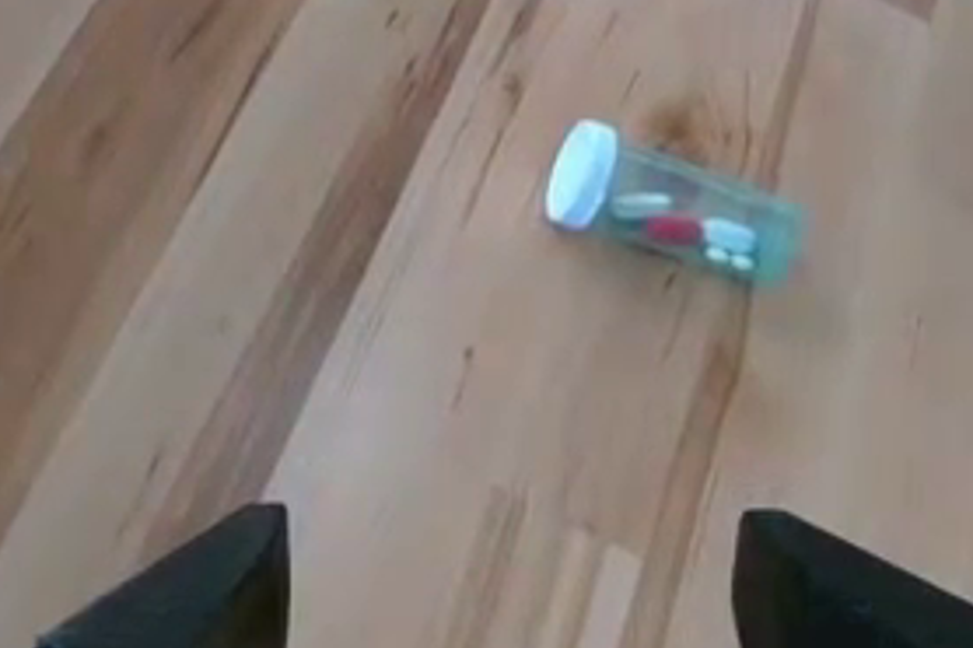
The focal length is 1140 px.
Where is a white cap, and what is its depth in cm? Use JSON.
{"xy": [582, 169], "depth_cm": 28.0}
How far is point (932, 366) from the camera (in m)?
0.31
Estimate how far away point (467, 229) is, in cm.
28.5
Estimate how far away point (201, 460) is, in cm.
24.6
